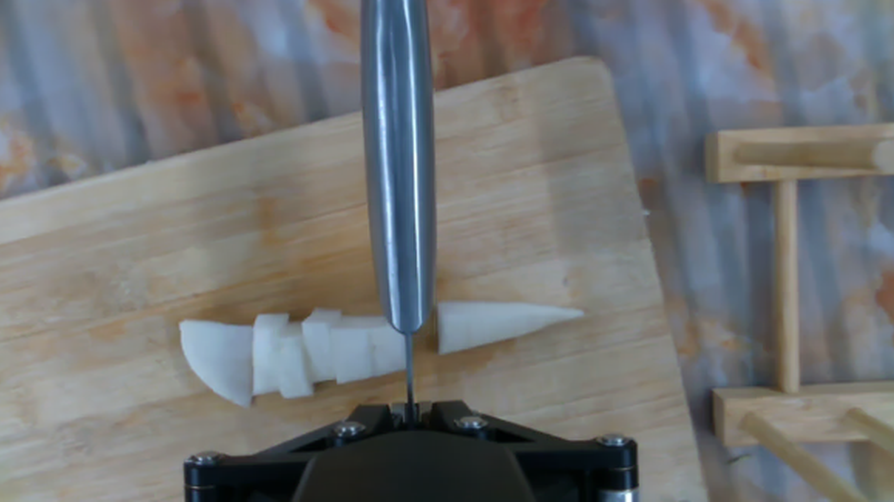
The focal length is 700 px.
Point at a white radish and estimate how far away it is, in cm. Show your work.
Position in the image: (216, 345)
Endpoints: (216, 323), (216, 393)
Apparent size = 393 - 323 = 70 px
Actual size: about 2.9 cm
Depth = focal length * actual size / apparent size = 700 * 2.9 / 70 = 29.0 cm
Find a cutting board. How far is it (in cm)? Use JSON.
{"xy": [216, 234], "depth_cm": 29.6}
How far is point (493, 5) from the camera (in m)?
0.302
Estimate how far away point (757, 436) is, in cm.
29.0
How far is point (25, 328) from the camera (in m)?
0.301
